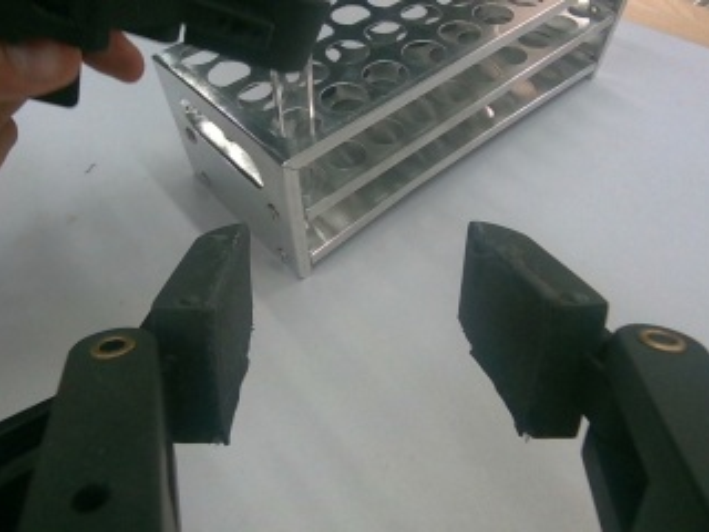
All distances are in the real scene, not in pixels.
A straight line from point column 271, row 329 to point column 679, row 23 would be 41.3 cm long.
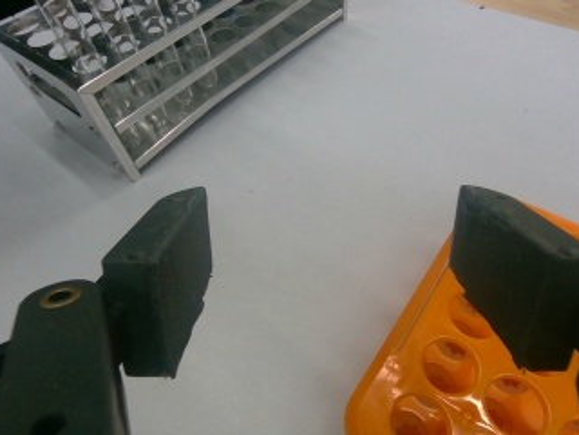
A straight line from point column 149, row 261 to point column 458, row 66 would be 30.9 cm long.
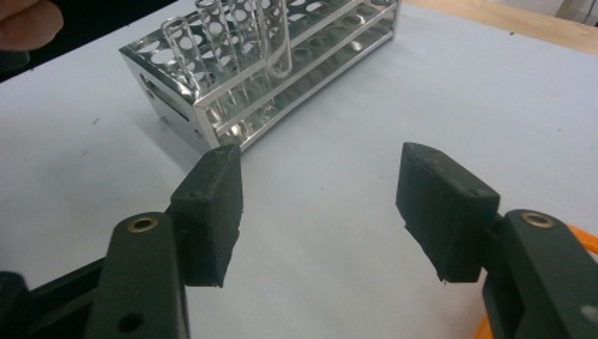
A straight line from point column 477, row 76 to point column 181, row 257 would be 31.5 cm long.
